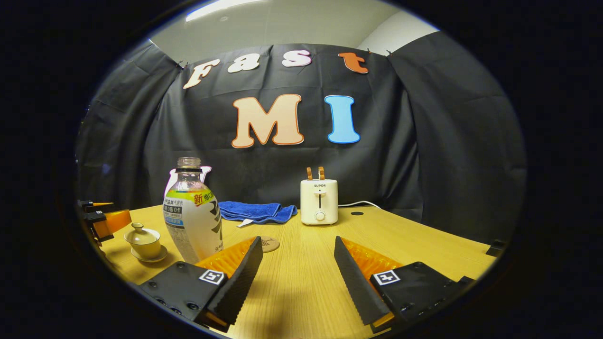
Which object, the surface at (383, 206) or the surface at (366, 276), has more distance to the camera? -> the surface at (383, 206)
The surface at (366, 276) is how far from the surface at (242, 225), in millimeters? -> ~486 mm
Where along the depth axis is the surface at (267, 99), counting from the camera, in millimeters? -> ~761 mm
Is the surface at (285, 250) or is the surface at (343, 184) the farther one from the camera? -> the surface at (343, 184)
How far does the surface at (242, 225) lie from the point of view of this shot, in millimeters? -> ~466 mm
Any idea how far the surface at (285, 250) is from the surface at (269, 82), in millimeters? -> ~949 mm
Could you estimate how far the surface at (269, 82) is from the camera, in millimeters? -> ~766 mm
